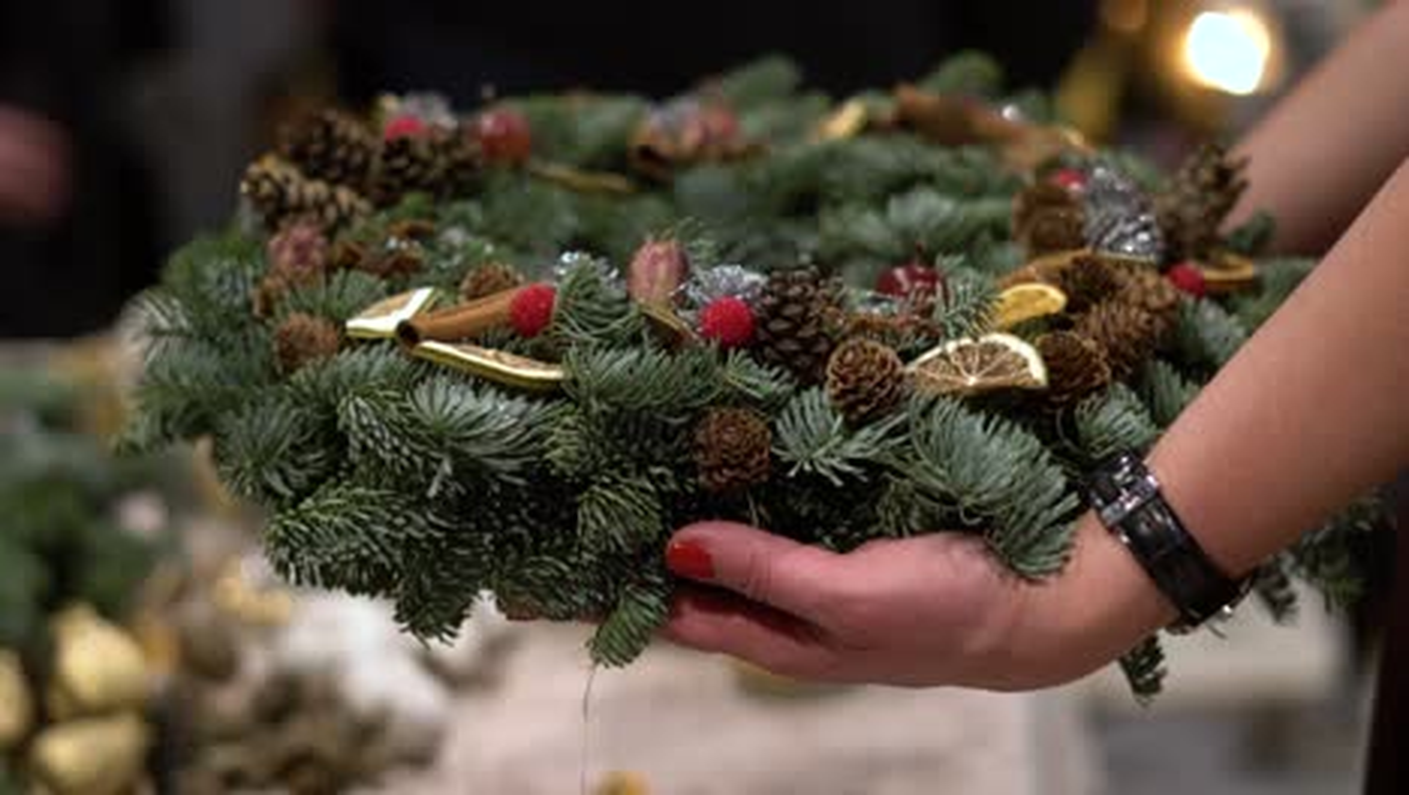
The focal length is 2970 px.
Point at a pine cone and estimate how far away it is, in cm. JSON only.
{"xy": [299, 197], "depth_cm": 112.2}
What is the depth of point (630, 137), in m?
1.250
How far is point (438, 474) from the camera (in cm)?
94.2
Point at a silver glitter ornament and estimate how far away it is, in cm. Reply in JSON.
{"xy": [1121, 215], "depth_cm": 110.3}
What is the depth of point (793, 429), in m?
0.950
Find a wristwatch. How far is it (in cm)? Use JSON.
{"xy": [1163, 543], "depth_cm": 93.5}
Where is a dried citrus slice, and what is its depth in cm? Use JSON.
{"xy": [979, 365], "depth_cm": 96.3}
